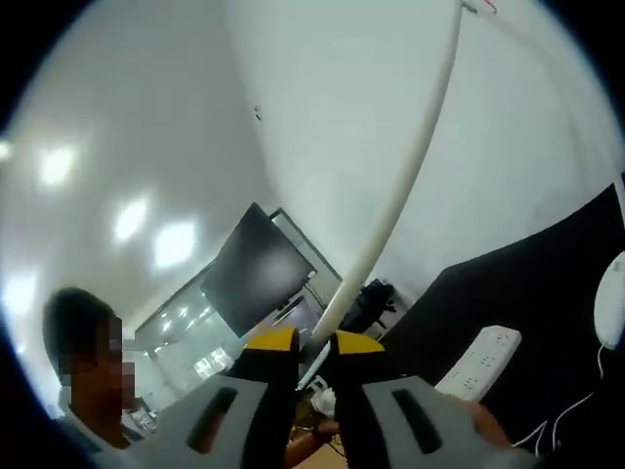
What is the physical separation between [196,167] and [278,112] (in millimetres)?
909

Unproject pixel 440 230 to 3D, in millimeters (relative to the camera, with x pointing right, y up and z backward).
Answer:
(475, 24, -673)

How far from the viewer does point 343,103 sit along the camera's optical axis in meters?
0.658

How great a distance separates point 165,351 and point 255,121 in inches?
169.57

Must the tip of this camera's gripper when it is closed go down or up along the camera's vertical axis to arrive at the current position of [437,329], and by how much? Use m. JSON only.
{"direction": "down", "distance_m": 0.256}

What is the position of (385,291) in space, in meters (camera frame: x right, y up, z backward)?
(0.555, -0.433, -1.517)

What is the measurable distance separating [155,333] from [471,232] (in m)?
4.859

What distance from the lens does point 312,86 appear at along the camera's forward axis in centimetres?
71.1

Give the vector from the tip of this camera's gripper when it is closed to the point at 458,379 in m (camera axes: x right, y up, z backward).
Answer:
(0.282, -0.236, -0.138)

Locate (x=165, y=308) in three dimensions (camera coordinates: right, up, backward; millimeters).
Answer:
(-2877, -1387, -3056)

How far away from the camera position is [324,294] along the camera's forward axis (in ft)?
9.554

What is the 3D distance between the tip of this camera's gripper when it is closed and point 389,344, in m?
0.787

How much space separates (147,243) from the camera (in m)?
1.750

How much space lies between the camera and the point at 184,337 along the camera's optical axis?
2935 mm

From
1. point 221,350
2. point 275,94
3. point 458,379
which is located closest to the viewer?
point 458,379

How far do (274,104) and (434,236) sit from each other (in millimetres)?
1126

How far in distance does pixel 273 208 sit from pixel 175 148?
1.711 metres

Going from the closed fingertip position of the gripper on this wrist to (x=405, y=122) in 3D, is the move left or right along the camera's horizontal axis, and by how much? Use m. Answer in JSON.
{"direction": "right", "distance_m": 0.260}

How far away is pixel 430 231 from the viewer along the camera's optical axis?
736 millimetres

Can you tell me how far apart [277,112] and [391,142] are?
2.715 feet

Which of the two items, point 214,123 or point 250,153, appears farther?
point 250,153

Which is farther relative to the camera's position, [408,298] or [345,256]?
[345,256]

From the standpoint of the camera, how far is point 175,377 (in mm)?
2700

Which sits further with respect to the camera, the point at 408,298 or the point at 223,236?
the point at 223,236

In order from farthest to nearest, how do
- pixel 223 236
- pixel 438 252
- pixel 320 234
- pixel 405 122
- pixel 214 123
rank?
pixel 223 236 > pixel 320 234 > pixel 214 123 > pixel 438 252 > pixel 405 122

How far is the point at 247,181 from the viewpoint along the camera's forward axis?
2055mm

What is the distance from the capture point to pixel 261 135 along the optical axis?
1631mm
